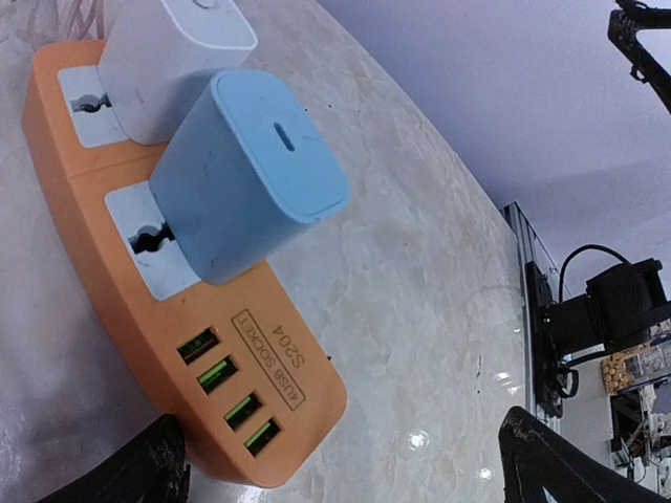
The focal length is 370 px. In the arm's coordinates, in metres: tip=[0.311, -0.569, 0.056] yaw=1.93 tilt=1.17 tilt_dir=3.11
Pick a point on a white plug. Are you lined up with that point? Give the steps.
White plug: at (166, 46)
Spot straight below the gripper: (309, 437)
Error right in the picture ≈ -0.079 m
Error up in the picture ≈ 0.075 m
Picture right, in the arm's axes = (cos(yaw), sin(yaw)) = (cos(1.93), sin(1.93)) = (-0.352, 0.936)
Picture up, in the arm's axes = (-sin(yaw), cos(yaw)) = (-0.936, -0.352)
Move = error right × picture right + error up × picture up = -0.079 × (-0.352, 0.936) + 0.075 × (-0.936, -0.352) = (-0.042, -0.100) m
Goal = tip + move = (0.311, -0.569) + (-0.042, -0.100) = (0.269, -0.669) m
Length of the move = √((-0.042)² + (-0.100)²) = 0.108 m
Lined up (within 0.02 m)? 0.108 ≥ 0.02, so no
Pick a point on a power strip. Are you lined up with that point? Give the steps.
Power strip: at (226, 358)
Spot straight below the gripper: (309, 437)
Error right in the picture ≈ -0.029 m
Error up in the picture ≈ 0.019 m
Picture right, in the arm's axes = (cos(yaw), sin(yaw)) = (cos(1.93), sin(1.93)) = (-0.352, 0.936)
Picture up, in the arm's axes = (-sin(yaw), cos(yaw)) = (-0.936, -0.352)
Move = error right × picture right + error up × picture up = -0.029 × (-0.352, 0.936) + 0.019 × (-0.936, -0.352) = (-0.008, -0.034) m
Goal = tip + move = (0.311, -0.569) + (-0.008, -0.034) = (0.303, -0.603) m
Length of the move = √((-0.008)² + (-0.034)²) = 0.035 m
Lined up (within 0.02 m)? 0.035 ≥ 0.02, so no
